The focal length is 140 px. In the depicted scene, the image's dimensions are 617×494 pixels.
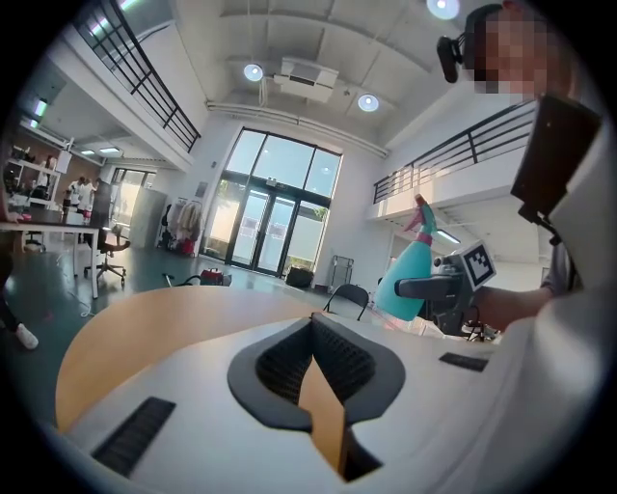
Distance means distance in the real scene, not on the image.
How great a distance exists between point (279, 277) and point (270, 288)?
3.320 feet

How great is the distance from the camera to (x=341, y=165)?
3.985 m

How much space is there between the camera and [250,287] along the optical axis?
2.685 meters

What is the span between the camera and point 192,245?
10.486 feet

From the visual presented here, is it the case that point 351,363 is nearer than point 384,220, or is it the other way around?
point 351,363

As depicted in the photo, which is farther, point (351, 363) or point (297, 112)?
point (297, 112)

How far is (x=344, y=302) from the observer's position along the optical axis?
10.398 feet

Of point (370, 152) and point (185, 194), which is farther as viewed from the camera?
point (370, 152)

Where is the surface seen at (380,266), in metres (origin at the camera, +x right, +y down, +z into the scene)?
(2.161, 0.658, 4.202)

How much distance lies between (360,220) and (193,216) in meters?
4.431

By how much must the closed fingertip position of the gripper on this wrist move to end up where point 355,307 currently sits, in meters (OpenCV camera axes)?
(0.989, 1.310, 2.882)

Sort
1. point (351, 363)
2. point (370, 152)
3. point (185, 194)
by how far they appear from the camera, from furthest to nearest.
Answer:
point (370, 152), point (185, 194), point (351, 363)

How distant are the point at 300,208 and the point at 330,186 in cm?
112.8

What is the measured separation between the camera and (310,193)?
13.199 feet

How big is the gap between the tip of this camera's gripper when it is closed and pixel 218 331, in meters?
0.434

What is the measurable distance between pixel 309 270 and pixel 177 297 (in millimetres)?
3339

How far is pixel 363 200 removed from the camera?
13.425ft

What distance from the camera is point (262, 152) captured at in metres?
3.832

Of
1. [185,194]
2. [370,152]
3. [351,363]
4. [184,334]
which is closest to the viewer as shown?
[351,363]

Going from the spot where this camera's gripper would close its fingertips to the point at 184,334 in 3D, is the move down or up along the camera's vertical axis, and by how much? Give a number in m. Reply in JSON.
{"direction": "down", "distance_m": 0.192}

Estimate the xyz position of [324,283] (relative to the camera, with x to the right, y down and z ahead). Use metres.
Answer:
(0.397, 1.033, 3.895)

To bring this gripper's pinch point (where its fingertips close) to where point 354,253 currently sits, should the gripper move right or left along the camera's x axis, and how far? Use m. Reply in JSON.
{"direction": "right", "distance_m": 1.251}

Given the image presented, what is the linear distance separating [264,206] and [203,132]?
310.2cm

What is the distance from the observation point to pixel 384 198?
3.691m

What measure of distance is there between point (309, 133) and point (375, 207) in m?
2.956

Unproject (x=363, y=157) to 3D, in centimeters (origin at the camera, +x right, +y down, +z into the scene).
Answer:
(171.5, -278.4, 407.7)

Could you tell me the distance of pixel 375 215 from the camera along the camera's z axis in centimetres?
355.6
